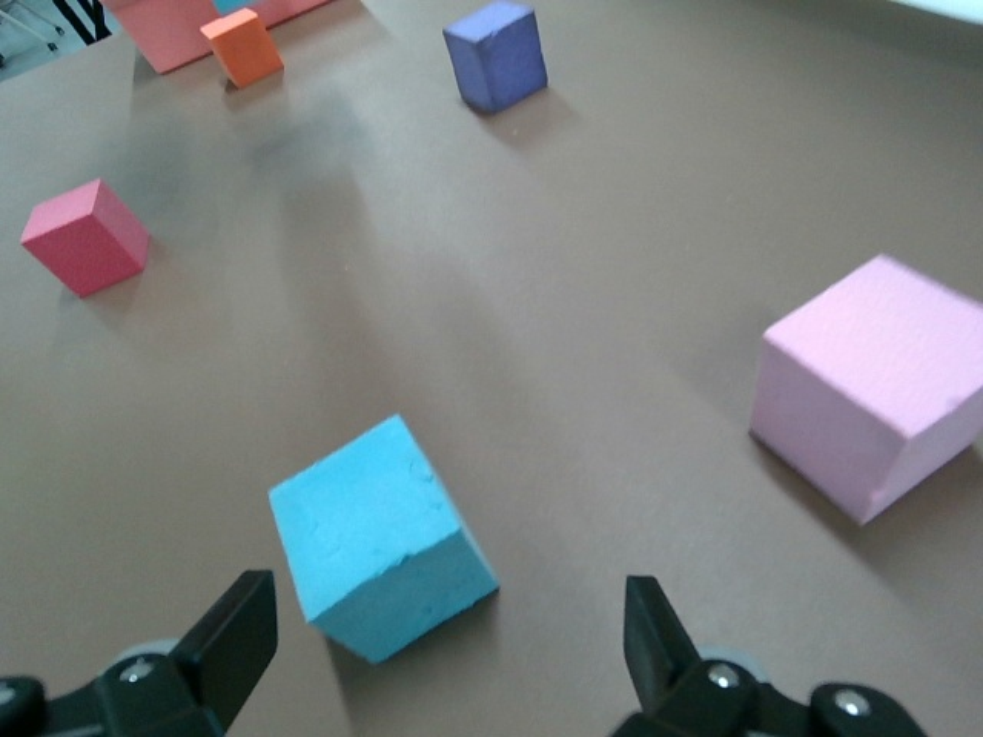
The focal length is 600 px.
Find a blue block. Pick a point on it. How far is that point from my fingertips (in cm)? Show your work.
Where the fingertips would meet: pixel (456, 587), depth ≈ 16.4 cm
Blue block: pixel (384, 556), depth ≈ 20.7 cm
Ahead = object depth − fingertip depth = 20.7 − 16.4 = 4.3 cm
Right of the fingertips ≈ -2.8 cm
Down from the fingertips ≈ 0.5 cm
Distance = √(ahead² + right² + down²) = √(4.3² + (-2.8)² + 0.5²) = 5.2 cm
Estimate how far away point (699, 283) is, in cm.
32.8
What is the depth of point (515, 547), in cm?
25.9
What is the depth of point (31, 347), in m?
0.469
